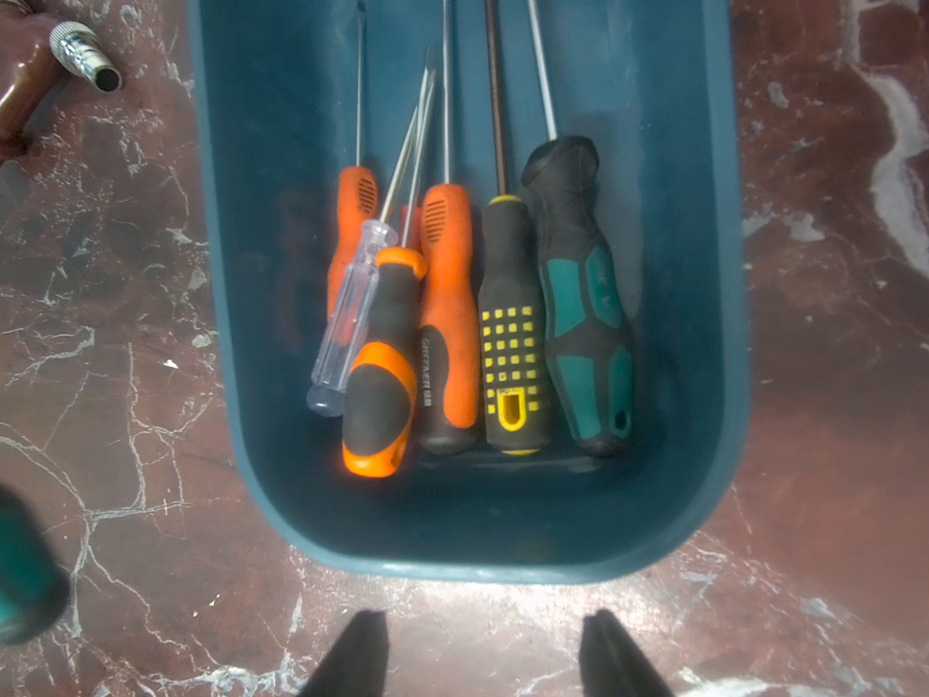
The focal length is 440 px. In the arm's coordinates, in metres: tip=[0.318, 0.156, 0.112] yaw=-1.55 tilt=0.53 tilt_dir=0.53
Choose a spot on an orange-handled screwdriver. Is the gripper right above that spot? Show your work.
Orange-handled screwdriver: pixel (359, 190)
Going straight down, the gripper lands at: (515, 570)
Offset right in the image ≈ -0.080 m
Offset up in the image ≈ 0.129 m
Image right, in the arm's axes = (cos(yaw), sin(yaw)) = (cos(-1.55), sin(-1.55)) = (0.021, -1.000)
Image up, in the arm's axes = (-sin(yaw), cos(yaw)) = (1.000, 0.021)
Move = offset right · image right + offset up · image up = -0.080 · (0.021, -1.000) + 0.129 · (1.000, 0.021) = (0.127, 0.083) m
Target = tip + move = (0.318, 0.156) + (0.127, 0.083) = (0.445, 0.239) m
Length of the move = √(0.127² + 0.083²) = 0.152 m
Lined up (within 0.02 m)? 0.152 ≥ 0.02, so no
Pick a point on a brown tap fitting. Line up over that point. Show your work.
Brown tap fitting: pixel (40, 44)
Going straight down, the gripper lands at: (515, 570)
Offset right in the image ≈ -0.279 m
Offset up in the image ≈ 0.223 m
Image right, in the arm's axes = (cos(yaw), sin(yaw)) = (cos(-1.55), sin(-1.55)) = (0.021, -1.000)
Image up, in the arm's axes = (-sin(yaw), cos(yaw)) = (1.000, 0.021)
Move = offset right · image right + offset up · image up = -0.279 · (0.021, -1.000) + 0.223 · (1.000, 0.021) = (0.217, 0.284) m
Target = tip + move = (0.318, 0.156) + (0.217, 0.284) = (0.535, 0.440) m
Length of the move = √(0.217² + 0.284²) = 0.357 m
Lined up to begin with (within 0.02 m)? 0.357 ≥ 0.02, so no
